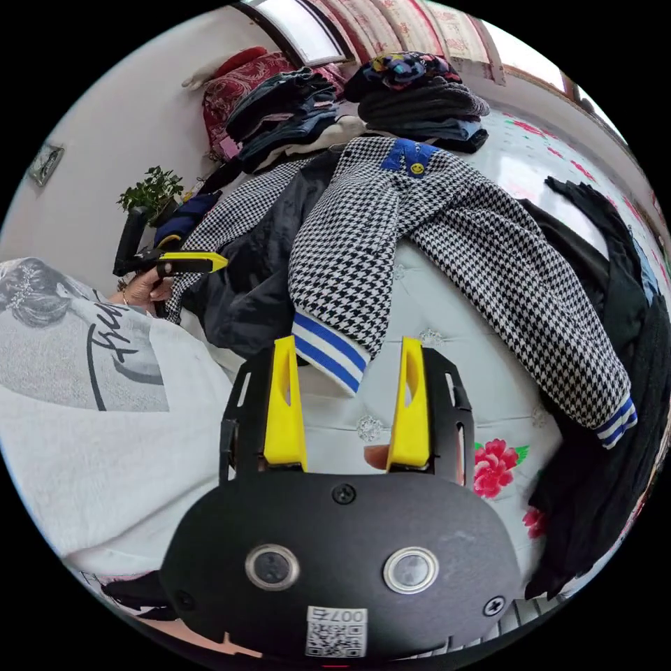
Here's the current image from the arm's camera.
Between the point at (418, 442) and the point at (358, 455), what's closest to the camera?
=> Out of the point at (418, 442) and the point at (358, 455), closest to the camera is the point at (418, 442).
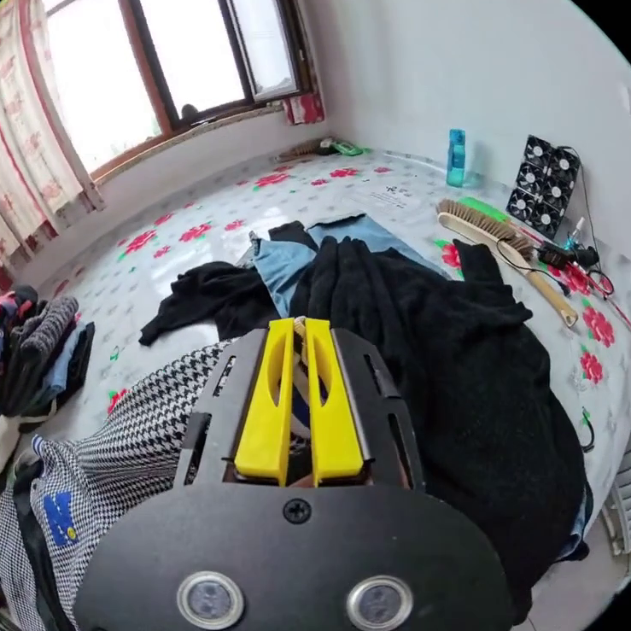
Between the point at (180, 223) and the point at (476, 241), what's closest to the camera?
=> Out of the point at (180, 223) and the point at (476, 241), closest to the camera is the point at (476, 241).
